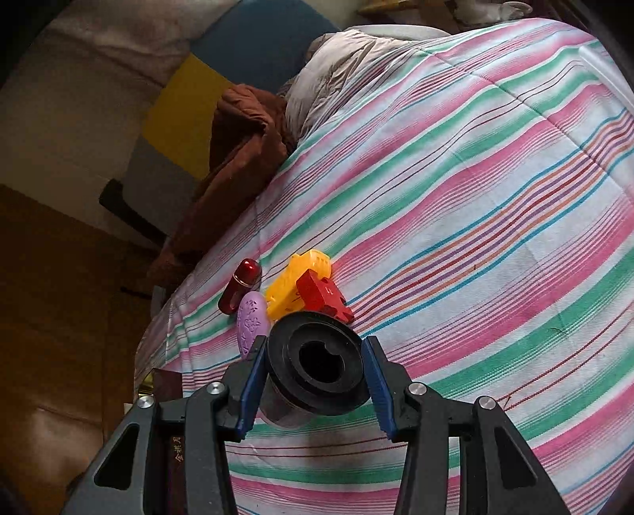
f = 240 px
The spot at (258,162) appears at a camera distance of 28.5cm.
The image puts the striped bedsheet at (456,198) at a depth of 14.4cm.
Depth comparison of the spot at (388,363) and the spot at (407,288): the farther is the spot at (407,288).
The camera is separated from the striped bed at (476,198) by 13.4cm.
The camera's distance to the spot at (363,298) comes out to 17.5cm.
